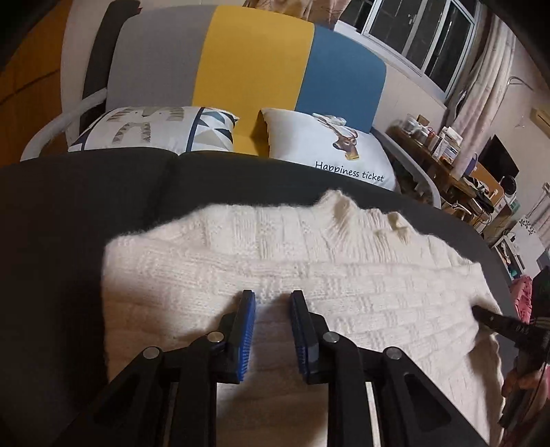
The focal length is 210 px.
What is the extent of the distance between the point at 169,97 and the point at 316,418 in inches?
33.36

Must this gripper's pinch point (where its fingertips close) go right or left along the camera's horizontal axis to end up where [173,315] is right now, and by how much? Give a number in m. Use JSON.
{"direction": "left", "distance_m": 0.051}

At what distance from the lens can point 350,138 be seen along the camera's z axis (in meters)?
0.630

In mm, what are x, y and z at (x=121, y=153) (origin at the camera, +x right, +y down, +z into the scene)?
(-199, -115, 214)

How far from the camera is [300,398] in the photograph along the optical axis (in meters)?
0.081

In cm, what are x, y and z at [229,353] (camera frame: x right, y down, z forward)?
(-1.5, 4.3, 7.0)

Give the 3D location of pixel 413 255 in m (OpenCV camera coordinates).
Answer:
(0.156, 0.018, 0.194)

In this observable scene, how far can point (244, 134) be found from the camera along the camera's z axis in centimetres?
71.1

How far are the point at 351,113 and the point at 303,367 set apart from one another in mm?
908

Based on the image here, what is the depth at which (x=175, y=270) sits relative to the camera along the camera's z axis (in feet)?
0.370

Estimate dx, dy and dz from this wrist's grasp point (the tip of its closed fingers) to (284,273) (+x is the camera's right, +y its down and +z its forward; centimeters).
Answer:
(0.9, -1.3, 0.3)

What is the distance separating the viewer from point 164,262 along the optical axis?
113mm

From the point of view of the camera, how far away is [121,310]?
3.54 inches

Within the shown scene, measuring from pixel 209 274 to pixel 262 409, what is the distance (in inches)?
3.16

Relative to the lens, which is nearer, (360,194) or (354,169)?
(360,194)

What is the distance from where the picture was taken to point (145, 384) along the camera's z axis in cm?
4.7

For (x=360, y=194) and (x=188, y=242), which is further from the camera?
(x=360, y=194)

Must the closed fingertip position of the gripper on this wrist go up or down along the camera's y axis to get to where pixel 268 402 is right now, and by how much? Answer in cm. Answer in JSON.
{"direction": "down", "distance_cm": 4.3}

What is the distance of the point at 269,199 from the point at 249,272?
11.0 centimetres

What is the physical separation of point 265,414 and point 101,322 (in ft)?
0.382

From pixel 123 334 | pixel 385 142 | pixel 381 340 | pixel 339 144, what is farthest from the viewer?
pixel 385 142

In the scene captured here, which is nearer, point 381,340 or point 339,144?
point 381,340

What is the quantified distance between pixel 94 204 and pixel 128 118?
1.498ft

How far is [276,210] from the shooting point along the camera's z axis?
0.557 ft

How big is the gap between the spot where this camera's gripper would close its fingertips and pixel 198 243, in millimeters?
57

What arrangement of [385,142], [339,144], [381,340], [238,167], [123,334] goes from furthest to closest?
[385,142], [339,144], [238,167], [381,340], [123,334]

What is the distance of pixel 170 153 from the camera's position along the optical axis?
0.239m
